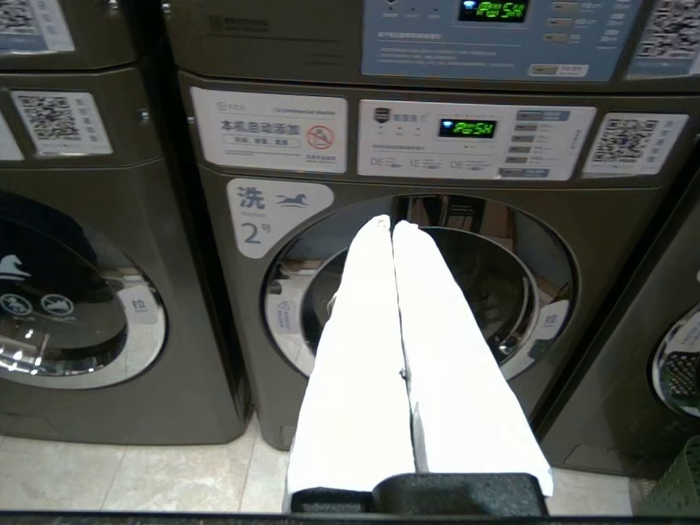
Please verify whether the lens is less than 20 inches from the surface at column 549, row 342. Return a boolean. False
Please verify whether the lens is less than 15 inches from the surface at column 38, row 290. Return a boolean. False
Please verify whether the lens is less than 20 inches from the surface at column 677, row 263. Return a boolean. False
